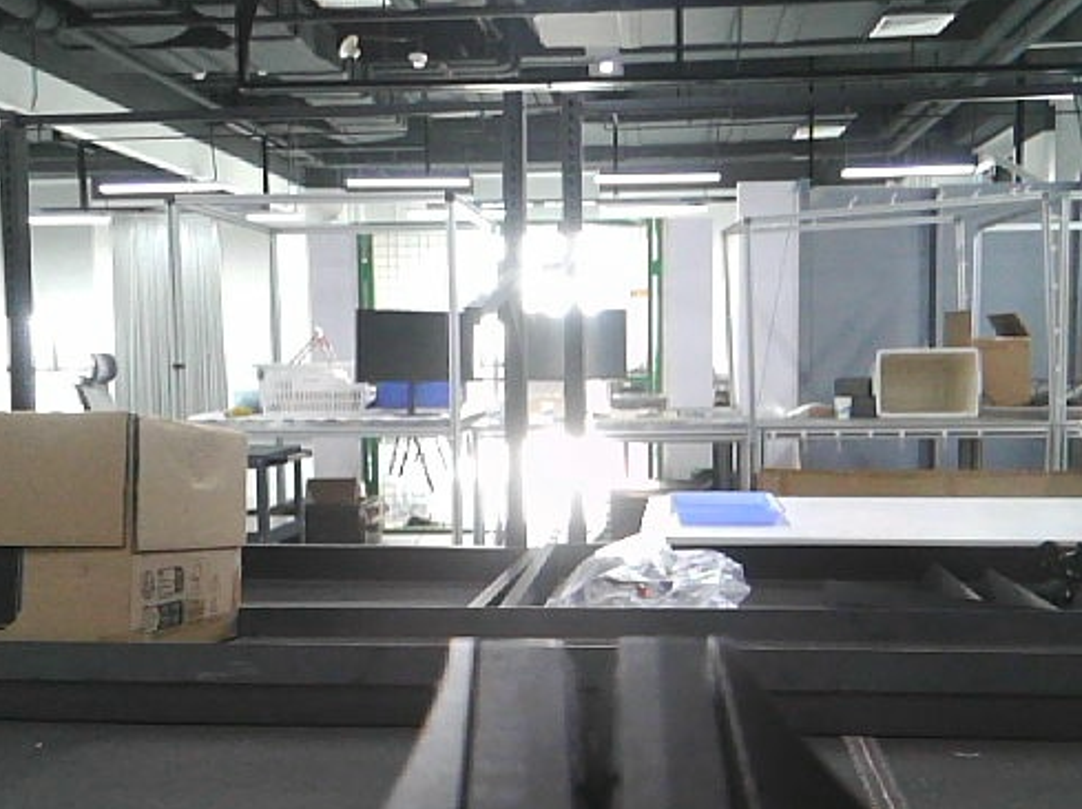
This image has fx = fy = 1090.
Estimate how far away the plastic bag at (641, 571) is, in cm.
172.6
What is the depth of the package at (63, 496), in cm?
105.1
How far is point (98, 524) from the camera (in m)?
1.052
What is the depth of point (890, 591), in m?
1.869
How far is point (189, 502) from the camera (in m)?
1.165
